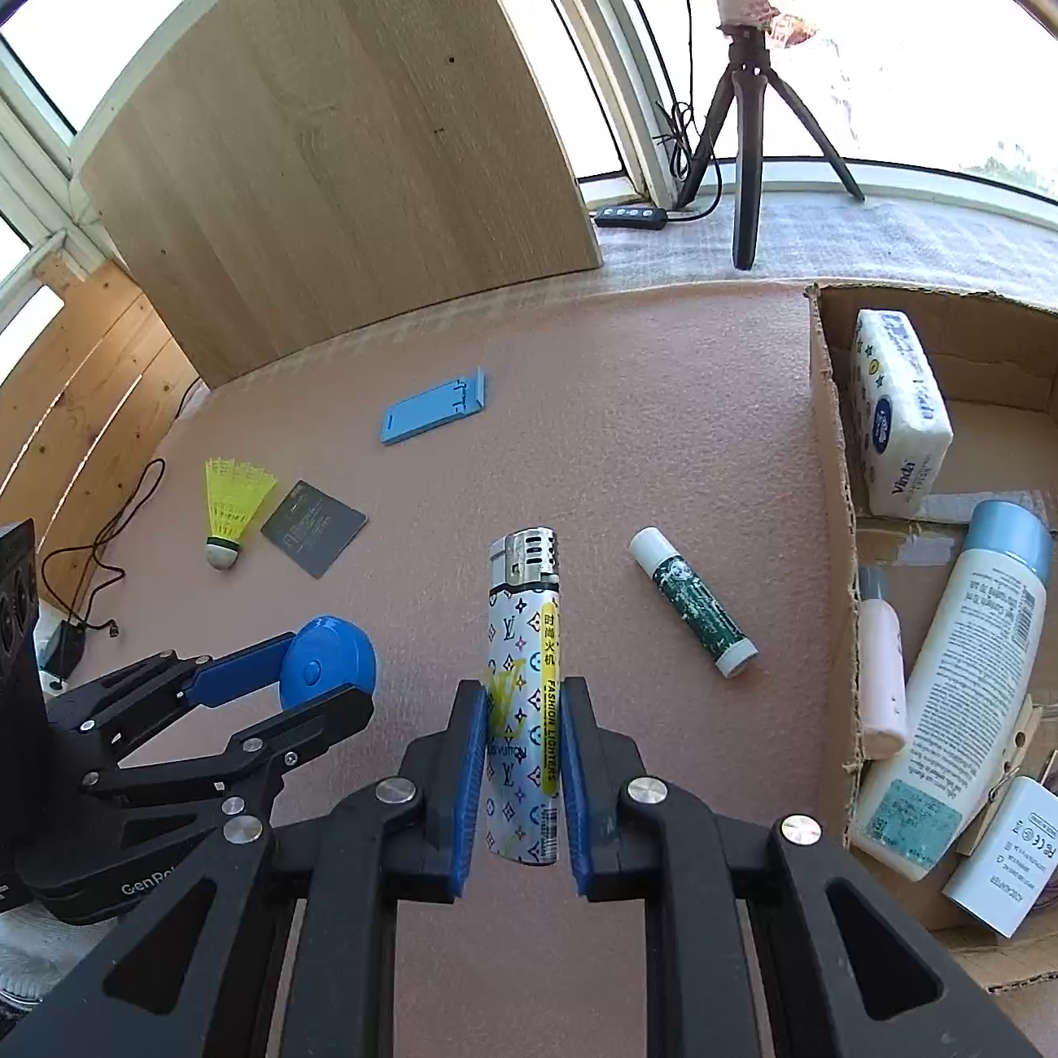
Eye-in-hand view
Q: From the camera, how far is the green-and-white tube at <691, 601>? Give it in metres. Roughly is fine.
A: Approximately 0.18 metres.
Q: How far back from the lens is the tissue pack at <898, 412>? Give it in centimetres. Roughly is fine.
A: Roughly 13 centimetres.
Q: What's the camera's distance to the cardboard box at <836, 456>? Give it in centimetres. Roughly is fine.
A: I'd estimate 14 centimetres.
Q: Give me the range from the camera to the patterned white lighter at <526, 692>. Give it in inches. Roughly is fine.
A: Looks like 4 inches.
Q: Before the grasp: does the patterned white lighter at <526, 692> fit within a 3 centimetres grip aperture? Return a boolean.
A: true
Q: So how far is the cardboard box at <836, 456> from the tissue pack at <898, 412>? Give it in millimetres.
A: Straight line: 33 millimetres.
